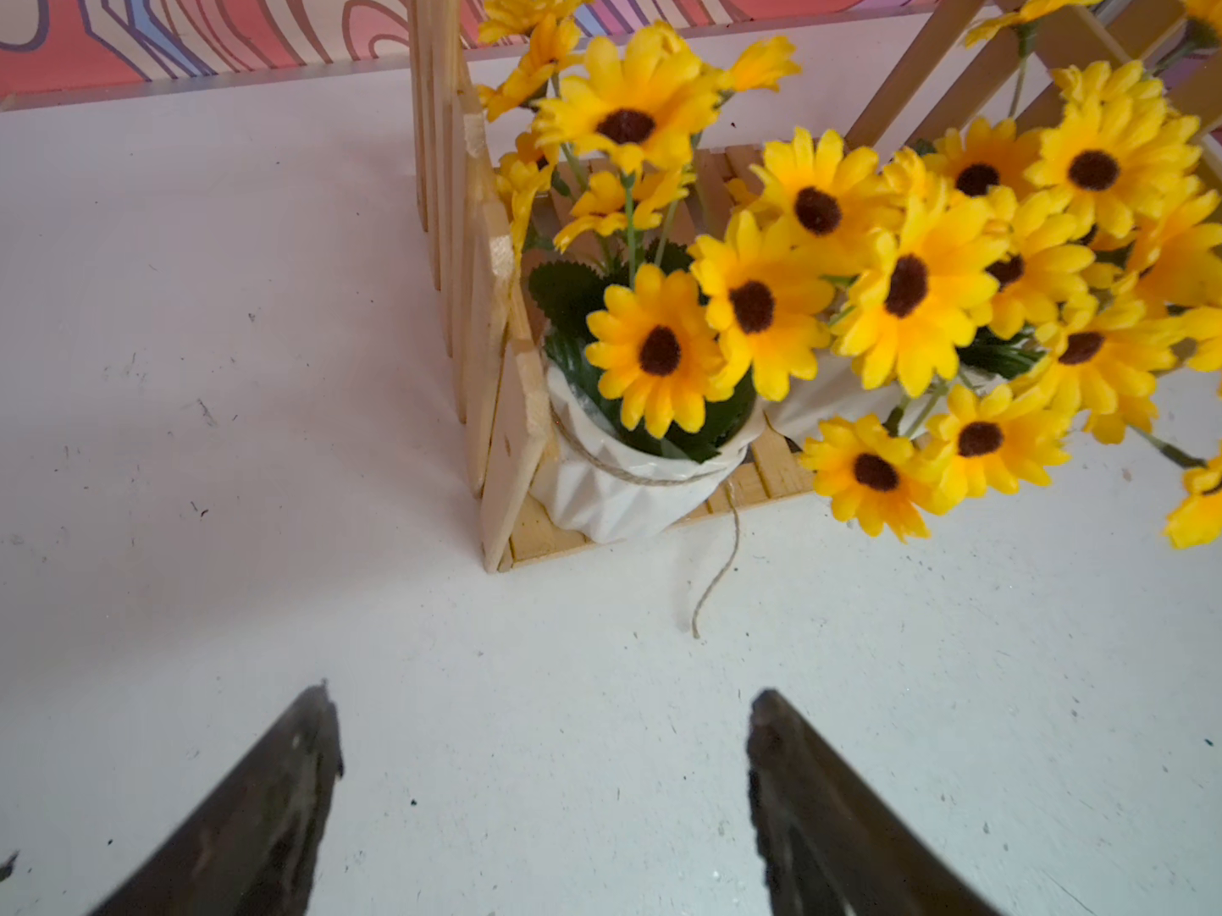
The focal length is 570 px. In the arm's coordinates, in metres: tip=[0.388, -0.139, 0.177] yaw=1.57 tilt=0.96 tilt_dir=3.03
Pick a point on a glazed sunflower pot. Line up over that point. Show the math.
Glazed sunflower pot: at (608, 504)
Where the gripper would land: (477, 721)
Error right in the image ≈ 0.042 m
Error up in the image ≈ 0.066 m
Image right, in the arm's axes = (cos(yaw), sin(yaw)) = (cos(1.57), sin(1.57)) = (0.001, 1.000)
Image up, in the arm's axes = (-sin(yaw), cos(yaw)) = (-1.000, 0.001)
Move = error right · image right + error up · image up = 0.042 · (0.001, 1.000) + 0.066 · (-1.000, 0.001) = (-0.066, 0.042) m
Goal = tip + move = (0.388, -0.139) + (-0.066, 0.042) = (0.322, -0.097) m
Distance to move = √((-0.066)² + 0.042²) = 0.078 m
Lined up before moving (within 0.02 m)? 0.078 ≥ 0.02, so no
